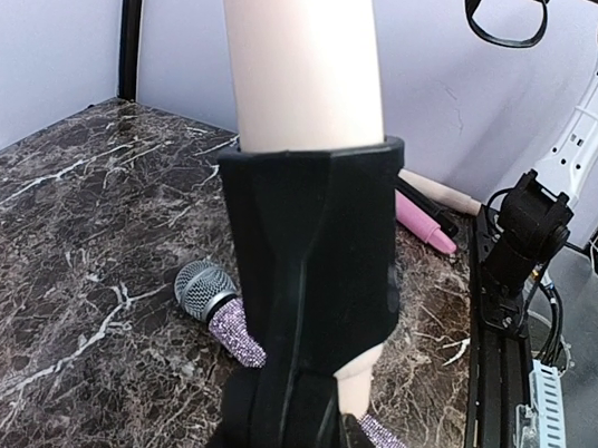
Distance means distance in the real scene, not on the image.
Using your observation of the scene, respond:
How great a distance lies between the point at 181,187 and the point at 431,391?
1.251 ft

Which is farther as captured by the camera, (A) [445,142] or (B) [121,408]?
(A) [445,142]

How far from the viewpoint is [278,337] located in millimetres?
60

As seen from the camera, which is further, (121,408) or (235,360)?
(235,360)

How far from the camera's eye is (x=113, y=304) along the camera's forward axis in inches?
12.45

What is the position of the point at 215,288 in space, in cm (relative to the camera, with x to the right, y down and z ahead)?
(-6.8, 5.2, 30.5)

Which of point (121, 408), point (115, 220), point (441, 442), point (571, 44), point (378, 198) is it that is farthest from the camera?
point (571, 44)

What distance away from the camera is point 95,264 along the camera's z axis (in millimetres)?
348

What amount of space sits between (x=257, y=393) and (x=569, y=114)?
67.1 cm

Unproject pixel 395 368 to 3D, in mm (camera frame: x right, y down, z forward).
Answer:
(90, 133, 330)

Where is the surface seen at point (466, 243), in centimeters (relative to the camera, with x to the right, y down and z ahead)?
(24.8, 2.8, 52.9)

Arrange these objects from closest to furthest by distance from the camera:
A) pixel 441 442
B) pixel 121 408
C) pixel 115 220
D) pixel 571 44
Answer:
pixel 121 408, pixel 441 442, pixel 115 220, pixel 571 44

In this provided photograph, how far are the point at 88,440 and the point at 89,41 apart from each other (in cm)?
68.1

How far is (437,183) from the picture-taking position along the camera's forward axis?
618 millimetres

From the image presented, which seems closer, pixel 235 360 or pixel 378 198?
pixel 378 198

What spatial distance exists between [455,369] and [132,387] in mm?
298

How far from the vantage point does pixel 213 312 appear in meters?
0.299

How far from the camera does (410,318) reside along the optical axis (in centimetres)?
38.7

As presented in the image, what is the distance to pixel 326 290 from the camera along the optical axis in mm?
63

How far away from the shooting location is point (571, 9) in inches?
16.59

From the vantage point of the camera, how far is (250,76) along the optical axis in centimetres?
6.1

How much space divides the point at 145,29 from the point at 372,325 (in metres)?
0.813

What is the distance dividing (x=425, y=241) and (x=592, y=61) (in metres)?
0.414
